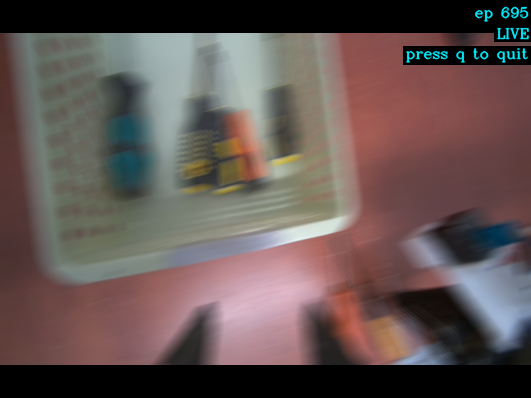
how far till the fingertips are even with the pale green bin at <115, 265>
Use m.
0.028 m.
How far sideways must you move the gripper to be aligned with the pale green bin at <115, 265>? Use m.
Left: 0.092 m.
